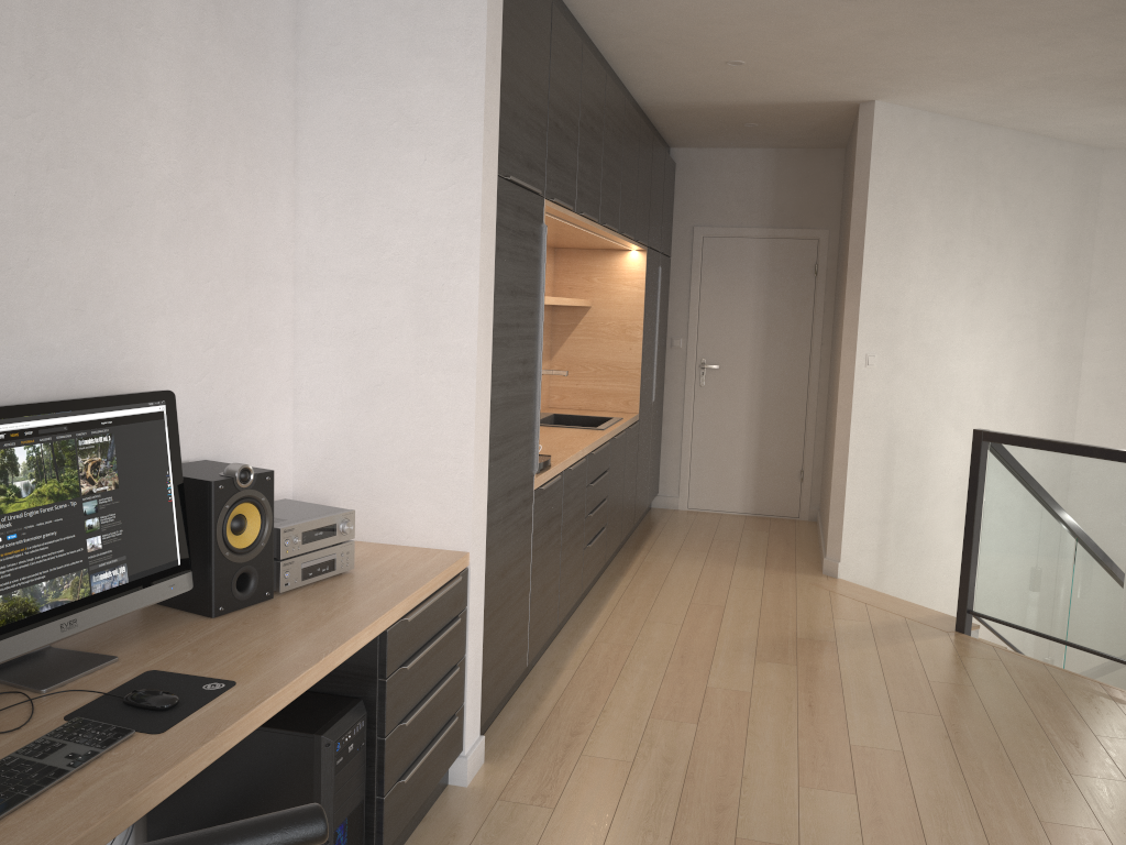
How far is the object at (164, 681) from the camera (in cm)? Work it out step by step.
Endpoints: (65, 717), (234, 682)
Physical size ≈ 32.2 cm
Size in pixels = sqrt((234 - 65)^2 + (717 - 682)^2) = 173 px
Focal length ≈ 980 px
Depth = focal length * physical size / size in pixels = 980 * 32.2 / 173 = 182.4 cm
